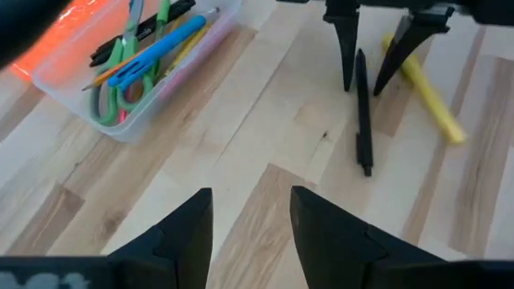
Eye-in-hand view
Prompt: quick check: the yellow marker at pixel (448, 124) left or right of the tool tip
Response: Right.

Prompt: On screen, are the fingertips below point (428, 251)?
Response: No.

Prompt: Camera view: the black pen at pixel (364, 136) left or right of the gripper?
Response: Right.

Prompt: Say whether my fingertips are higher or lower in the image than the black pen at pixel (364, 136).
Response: Lower.

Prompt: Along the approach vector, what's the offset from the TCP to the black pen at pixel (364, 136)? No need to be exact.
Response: 16 centimetres.

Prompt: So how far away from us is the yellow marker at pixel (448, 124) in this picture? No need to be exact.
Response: 27 centimetres.

